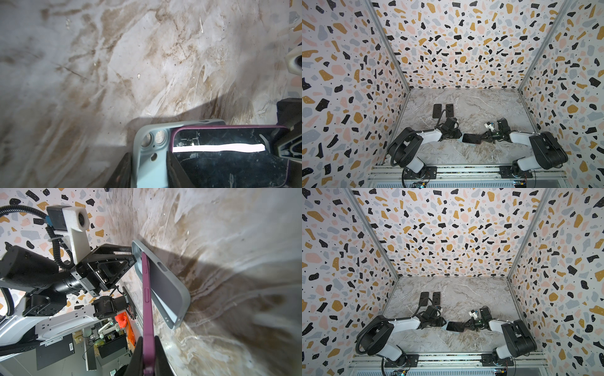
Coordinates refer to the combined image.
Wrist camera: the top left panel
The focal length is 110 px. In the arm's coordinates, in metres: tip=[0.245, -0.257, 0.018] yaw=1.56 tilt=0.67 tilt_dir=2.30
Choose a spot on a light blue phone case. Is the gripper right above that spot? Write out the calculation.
Light blue phone case: pixel (152, 172)
Going straight down, the gripper lands at: (142, 154)
Error right in the image ≈ 0.010 m
Error up in the image ≈ -0.020 m
Image right, in the arm's axes = (cos(yaw), sin(yaw)) = (cos(1.56), sin(1.56)) = (0.011, 1.000)
Image up, in the arm's axes = (-sin(yaw), cos(yaw)) = (-1.000, 0.011)
Move = error right × image right + error up × image up = 0.010 × (0.011, 1.000) + (-0.020) × (-1.000, 0.011) = (0.020, 0.010) m
New position = tip + move = (0.245, -0.257) + (0.020, 0.010) = (0.265, -0.247) m
Distance to move = √(0.020² + 0.010²) = 0.022 m
Lined up (within 0.02 m)? 0.022 ≥ 0.02, so no
